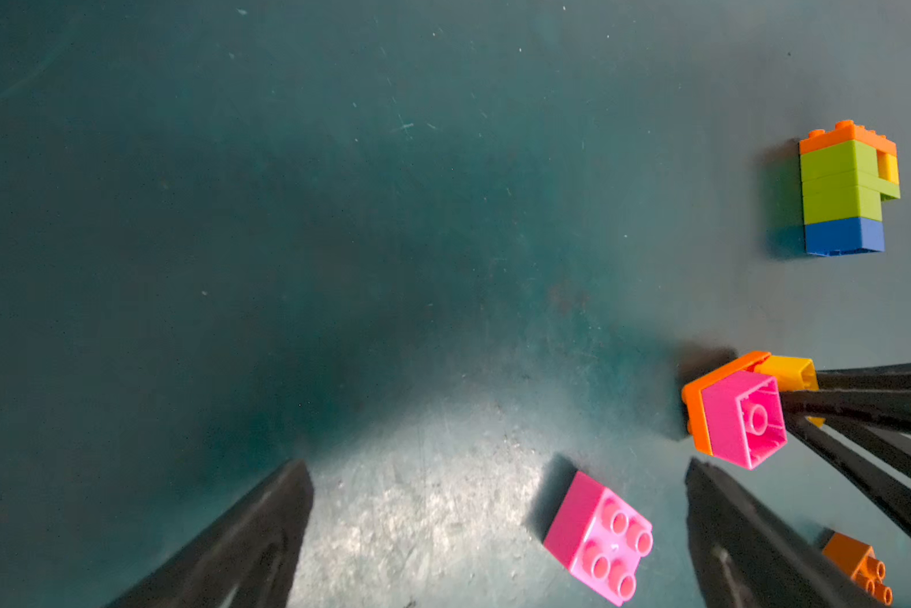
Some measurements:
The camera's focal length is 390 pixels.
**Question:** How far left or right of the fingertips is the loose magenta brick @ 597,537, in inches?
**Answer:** right 1.4 inches

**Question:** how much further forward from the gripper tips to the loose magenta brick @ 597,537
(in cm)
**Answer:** 2.6 centimetres

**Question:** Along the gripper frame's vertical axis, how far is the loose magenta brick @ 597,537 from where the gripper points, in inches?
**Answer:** down 2.5 inches

